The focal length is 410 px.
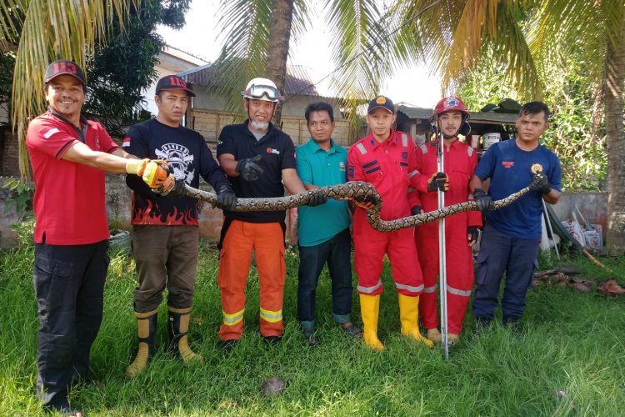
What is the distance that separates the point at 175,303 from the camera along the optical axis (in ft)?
11.1

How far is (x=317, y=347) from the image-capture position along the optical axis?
361cm

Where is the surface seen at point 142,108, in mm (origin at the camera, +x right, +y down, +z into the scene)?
(-4640, -2711, 11219)

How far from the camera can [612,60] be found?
6.97 meters

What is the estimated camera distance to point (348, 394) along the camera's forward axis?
2826 millimetres

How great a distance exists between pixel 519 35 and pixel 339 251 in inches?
177

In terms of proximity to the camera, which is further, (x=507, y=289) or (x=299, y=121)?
(x=299, y=121)

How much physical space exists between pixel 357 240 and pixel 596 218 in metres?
7.58

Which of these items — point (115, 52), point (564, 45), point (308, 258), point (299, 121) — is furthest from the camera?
point (299, 121)

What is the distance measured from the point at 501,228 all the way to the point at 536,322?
1226 mm

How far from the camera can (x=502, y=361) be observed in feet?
10.5

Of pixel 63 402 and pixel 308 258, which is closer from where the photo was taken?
pixel 63 402

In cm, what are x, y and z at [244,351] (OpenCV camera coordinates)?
(-57, 120, 345)

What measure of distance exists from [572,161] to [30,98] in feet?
39.2

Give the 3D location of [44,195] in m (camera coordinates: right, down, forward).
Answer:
(-1.71, -0.08, 2.63)

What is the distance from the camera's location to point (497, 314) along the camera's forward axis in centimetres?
438

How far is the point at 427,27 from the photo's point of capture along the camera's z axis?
19.4ft

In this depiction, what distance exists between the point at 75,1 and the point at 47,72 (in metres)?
0.75

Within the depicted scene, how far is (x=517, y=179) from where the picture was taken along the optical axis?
380 cm

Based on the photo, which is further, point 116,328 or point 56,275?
point 116,328

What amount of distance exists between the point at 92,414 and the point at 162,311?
1322mm

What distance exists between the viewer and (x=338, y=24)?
19.5 ft

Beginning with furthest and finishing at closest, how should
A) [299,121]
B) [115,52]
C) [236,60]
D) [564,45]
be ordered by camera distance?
[299,121] → [115,52] → [564,45] → [236,60]
